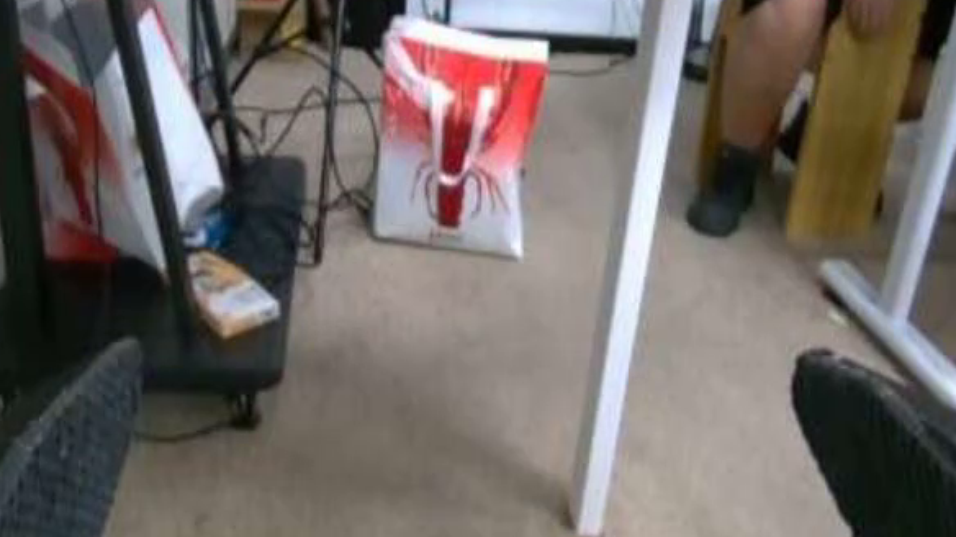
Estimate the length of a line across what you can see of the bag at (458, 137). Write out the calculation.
Physical size ≈ 26.2 cm
Edges: (384, 127), (527, 147)
Apparent size = √((527 − 384)² + (147 − 127)²) = 144 px
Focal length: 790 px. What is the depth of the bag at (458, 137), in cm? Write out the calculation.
Distance = focal length × physical size ÷ apparent size = 790 × 26.2 ÷ 144 = 143.7 cm
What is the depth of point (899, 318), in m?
1.297
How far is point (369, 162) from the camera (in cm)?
180.0
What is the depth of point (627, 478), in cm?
101.5
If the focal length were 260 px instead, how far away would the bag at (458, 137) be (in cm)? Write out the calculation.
Distance = focal length × physical size ÷ apparent size = 260 × 26.2 ÷ 144 = 47.3 cm
